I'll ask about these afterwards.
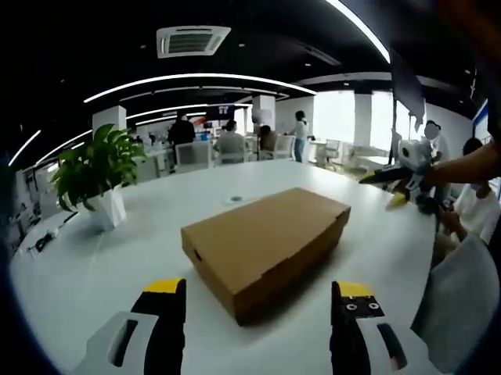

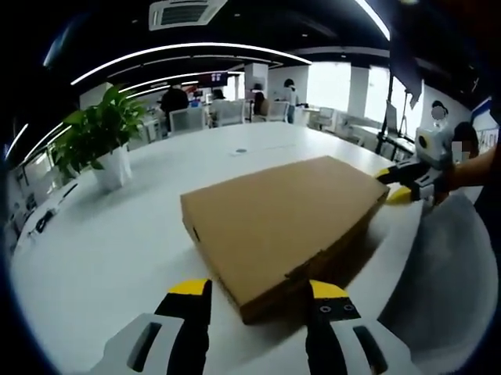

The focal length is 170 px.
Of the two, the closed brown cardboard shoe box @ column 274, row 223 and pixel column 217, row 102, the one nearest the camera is the closed brown cardboard shoe box @ column 274, row 223.
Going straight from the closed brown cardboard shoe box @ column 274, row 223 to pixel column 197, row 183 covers 0.32 m.
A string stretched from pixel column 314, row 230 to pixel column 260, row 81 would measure 4.07 m.
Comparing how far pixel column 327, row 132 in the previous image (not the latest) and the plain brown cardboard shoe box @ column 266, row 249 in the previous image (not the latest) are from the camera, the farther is pixel column 327, row 132 in the previous image (not the latest).
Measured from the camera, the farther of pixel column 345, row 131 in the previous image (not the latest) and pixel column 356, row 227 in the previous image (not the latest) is pixel column 345, row 131 in the previous image (not the latest).
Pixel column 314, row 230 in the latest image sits 0.14 m from the camera.
